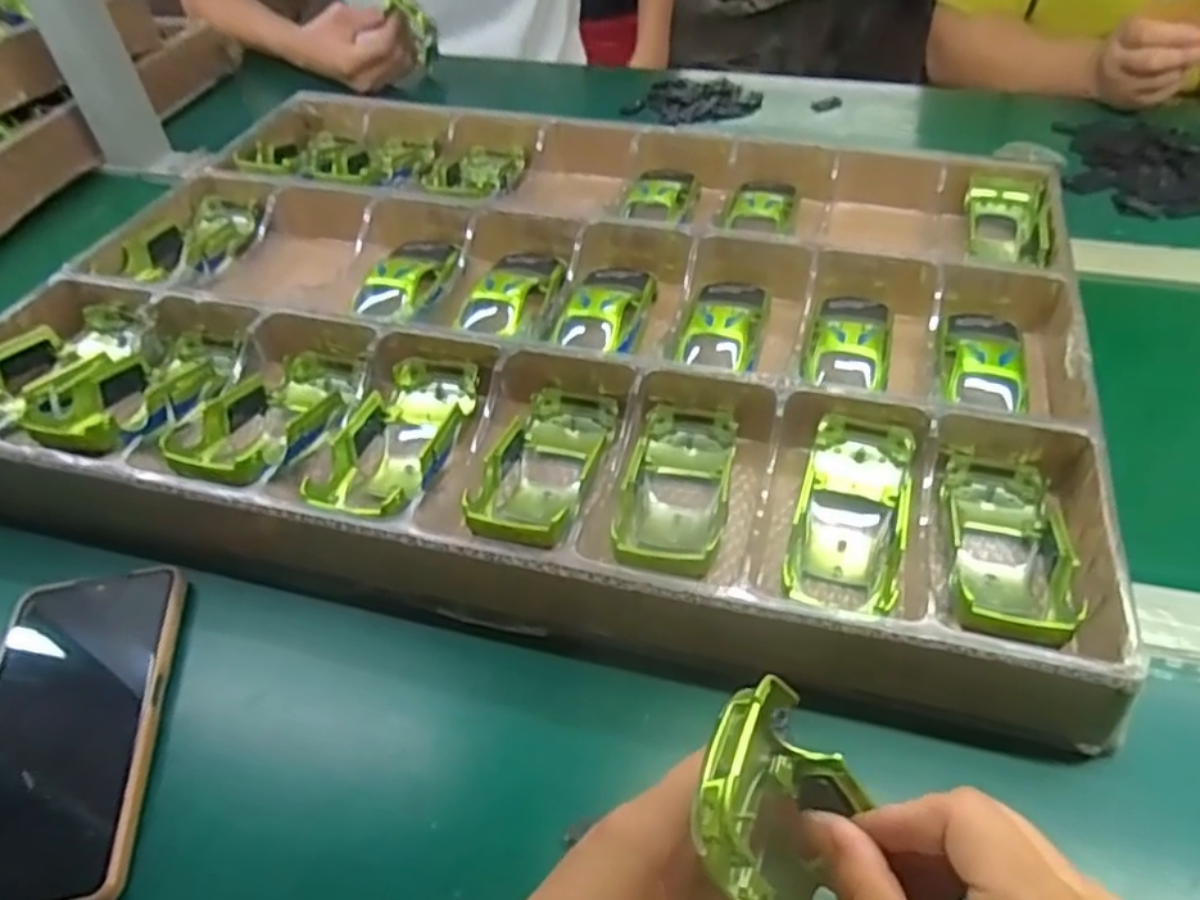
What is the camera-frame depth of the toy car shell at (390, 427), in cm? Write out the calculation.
Edge pixels: (469, 363), (347, 514)
Real size parallel to the image plane ≈ 11.1 cm
Size in pixels = √((469 − 347)² + (514 − 363)²) = 194 px
Focal length ≈ 800 px
Distance from the camera = focal length × real size / size in pixels = 800 × 11.1 / 194 = 45.8 cm
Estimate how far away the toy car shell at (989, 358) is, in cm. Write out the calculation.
Edge pixels: (985, 315), (985, 410)
Real size parallel to the image plane ≈ 5.8 cm
Size in pixels = 410 − 315 = 95 px
Distance from the camera = focal length × real size / size in pixels = 800 × 5.8 / 95 = 48.8 cm
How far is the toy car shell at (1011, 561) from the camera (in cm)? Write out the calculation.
Edge pixels: (1001, 462), (1022, 641)
Real size parallel to the image plane ≈ 8.9 cm
Size in pixels = √((1022 − 1001)² + (641 − 462)²) = 180 px
Distance from the camera = focal length × real size / size in pixels = 800 × 8.9 / 180 = 39.6 cm
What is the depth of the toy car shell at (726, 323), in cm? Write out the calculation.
Edge pixels: (731, 283), (710, 368)
Real size parallel to the image plane ≈ 5.7 cm
Size in pixels = √((731 − 710)² + (368 − 283)²) = 88 px
Distance from the camera = focal length × real size / size in pixels = 800 × 5.7 / 88 = 51.8 cm
